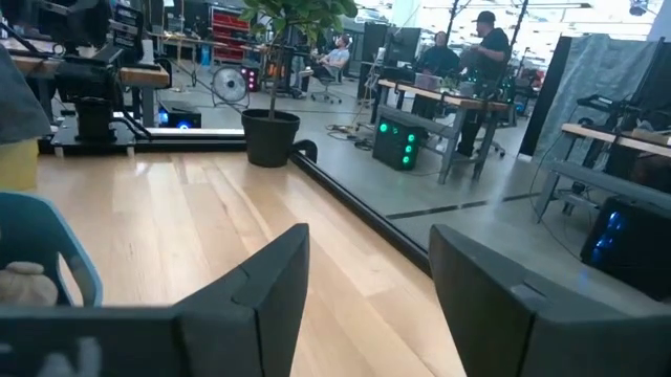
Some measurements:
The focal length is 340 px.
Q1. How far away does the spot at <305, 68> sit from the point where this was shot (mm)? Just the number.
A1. 4420

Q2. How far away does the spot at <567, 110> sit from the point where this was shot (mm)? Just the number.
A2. 3601

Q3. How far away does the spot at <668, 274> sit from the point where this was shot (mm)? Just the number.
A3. 2026

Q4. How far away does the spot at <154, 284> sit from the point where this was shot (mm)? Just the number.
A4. 332

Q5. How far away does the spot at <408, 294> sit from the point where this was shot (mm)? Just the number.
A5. 375

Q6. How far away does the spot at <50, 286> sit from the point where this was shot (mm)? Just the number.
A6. 224

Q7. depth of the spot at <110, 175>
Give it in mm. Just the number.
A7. 540

